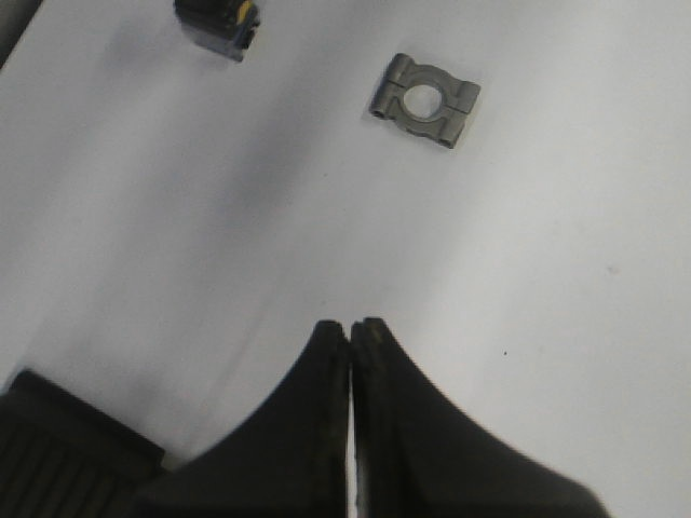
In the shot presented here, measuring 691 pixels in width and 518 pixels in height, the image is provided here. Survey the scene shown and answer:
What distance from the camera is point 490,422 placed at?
284mm

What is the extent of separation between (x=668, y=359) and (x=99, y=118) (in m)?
0.350

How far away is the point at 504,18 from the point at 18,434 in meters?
0.347

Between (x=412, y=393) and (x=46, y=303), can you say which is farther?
(x=46, y=303)

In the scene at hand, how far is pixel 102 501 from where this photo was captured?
0.252 m

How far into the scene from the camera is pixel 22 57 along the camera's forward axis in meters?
0.329

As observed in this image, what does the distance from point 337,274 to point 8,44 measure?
0.254m

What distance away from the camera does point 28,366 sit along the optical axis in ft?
0.976

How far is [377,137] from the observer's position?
12.27 inches

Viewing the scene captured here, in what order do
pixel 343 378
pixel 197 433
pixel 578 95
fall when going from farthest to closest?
pixel 578 95, pixel 197 433, pixel 343 378

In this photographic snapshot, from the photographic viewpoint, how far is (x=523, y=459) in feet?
0.223

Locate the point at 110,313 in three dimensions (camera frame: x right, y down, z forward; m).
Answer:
(-0.133, 0.044, 0.301)

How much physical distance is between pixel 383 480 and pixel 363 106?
0.862ft

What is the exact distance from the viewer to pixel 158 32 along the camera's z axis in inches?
12.92

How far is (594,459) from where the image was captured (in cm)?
27.9

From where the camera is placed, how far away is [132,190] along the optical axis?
1.024 feet

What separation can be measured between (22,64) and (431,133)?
0.254 meters

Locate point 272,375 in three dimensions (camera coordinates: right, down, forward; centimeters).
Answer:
(-4.1, 7.7, 29.2)

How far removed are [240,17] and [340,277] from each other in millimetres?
152

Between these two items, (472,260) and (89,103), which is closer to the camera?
(472,260)

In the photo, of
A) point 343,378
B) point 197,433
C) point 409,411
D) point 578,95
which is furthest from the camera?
point 578,95

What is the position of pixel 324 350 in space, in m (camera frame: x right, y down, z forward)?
(-0.004, 0.023, 0.107)

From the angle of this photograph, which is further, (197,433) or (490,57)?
(490,57)
